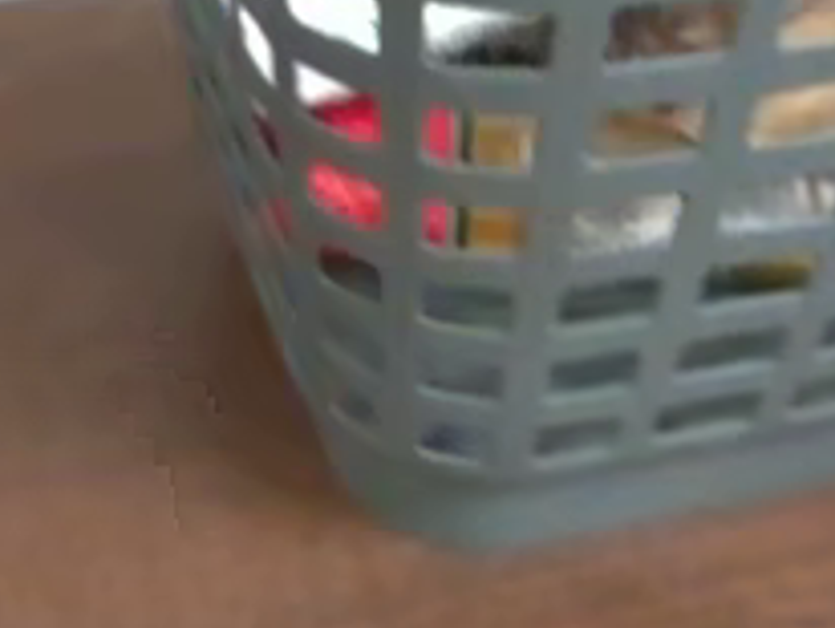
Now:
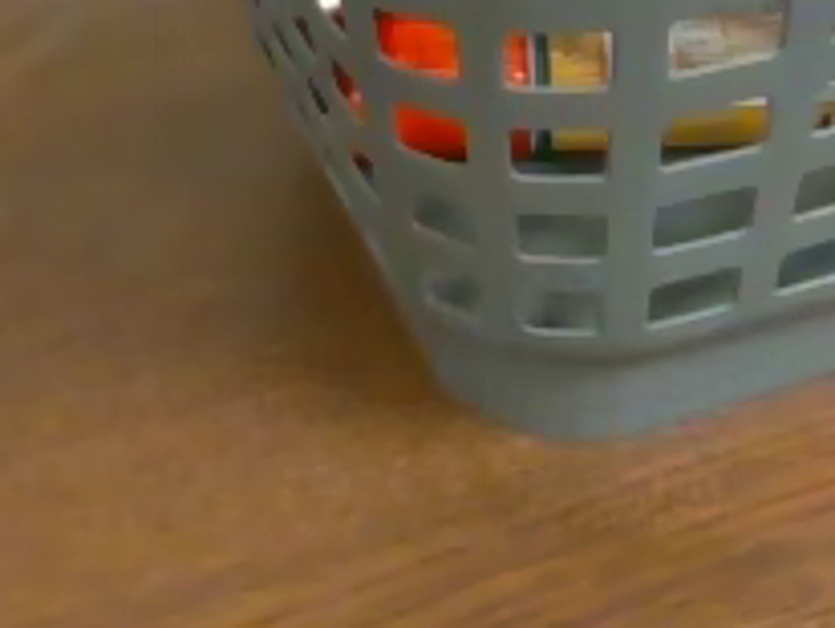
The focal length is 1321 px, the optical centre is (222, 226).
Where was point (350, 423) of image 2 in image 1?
[249, 513]
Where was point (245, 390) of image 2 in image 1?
[153, 469]
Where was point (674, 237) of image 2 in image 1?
[565, 387]
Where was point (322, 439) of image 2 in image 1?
[221, 527]
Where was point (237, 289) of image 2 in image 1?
[154, 365]
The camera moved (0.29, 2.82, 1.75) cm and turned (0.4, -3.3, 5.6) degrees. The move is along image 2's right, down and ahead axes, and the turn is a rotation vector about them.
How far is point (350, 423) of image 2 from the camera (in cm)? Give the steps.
Same point in image 1: (249, 513)
Lens distortion: small
With the camera's turn undone = (249, 513) rotated by (-0.4, 3.3, -5.6) degrees = (354, 516)
Parallax in y = 516 − 423 = 93 px
Pixels from centre = 516 − 226 = 290 px
Depth = (focal length × move down − pixels from centre × move ahead) / parallax = (1321 × 2.82 − 290 × 1.75) / 93 = (3725.22 − 507.5) / 93 = 3217.72 / 93 = 34.6 cm
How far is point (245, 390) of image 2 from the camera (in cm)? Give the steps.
Same point in image 1: (153, 469)
Lens distortion: small
With the camera's turn undone = (153, 469) rotated by (-0.4, 3.3, -5.6) degrees = (253, 480)
Parallax in y = 480 − 390 = 90 px
Pixels from centre = 480 − 226 = 254 px
Depth = (focal length × move down − pixels from centre × move ahead) / parallax = (1321 × 2.82 − 254 × 1.75) / 90 = (3725.22 − 444.5) / 90 = 3280.72 / 90 = 36.5 cm
